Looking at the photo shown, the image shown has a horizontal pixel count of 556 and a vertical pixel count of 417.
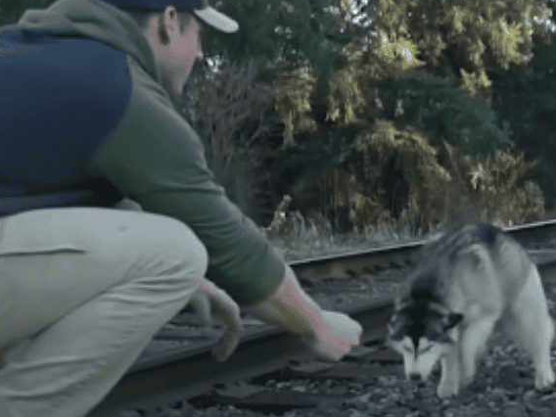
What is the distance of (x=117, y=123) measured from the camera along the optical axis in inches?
92.4

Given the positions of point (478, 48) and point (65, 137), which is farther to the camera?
point (478, 48)

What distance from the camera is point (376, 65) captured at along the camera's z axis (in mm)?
16193

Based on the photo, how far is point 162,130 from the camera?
2.38 meters

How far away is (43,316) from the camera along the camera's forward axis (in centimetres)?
238

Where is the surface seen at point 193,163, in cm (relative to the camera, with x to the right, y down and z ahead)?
(-22, -11, 244)

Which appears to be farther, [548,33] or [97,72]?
[548,33]

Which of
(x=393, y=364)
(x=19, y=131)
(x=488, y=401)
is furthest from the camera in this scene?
(x=393, y=364)

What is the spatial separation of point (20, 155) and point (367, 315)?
3780 mm

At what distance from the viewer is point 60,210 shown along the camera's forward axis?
95.1 inches

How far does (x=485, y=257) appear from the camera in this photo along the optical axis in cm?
470

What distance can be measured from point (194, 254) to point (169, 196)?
170 millimetres

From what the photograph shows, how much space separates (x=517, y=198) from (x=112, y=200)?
16.6 metres

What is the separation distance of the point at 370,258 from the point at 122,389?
5.50m

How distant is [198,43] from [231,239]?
0.63 m

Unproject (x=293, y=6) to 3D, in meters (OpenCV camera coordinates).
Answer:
(0.19, -2.58, 12.29)

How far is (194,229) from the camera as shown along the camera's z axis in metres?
2.51

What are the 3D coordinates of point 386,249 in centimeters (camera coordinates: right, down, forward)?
(106, 40, 936)

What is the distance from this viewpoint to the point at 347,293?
7.58 m

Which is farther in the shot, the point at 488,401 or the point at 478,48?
the point at 478,48

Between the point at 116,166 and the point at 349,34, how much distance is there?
12.9 metres

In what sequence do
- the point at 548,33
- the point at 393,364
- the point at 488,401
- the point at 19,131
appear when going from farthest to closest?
the point at 548,33
the point at 393,364
the point at 488,401
the point at 19,131

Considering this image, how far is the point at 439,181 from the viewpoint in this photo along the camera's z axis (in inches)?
631
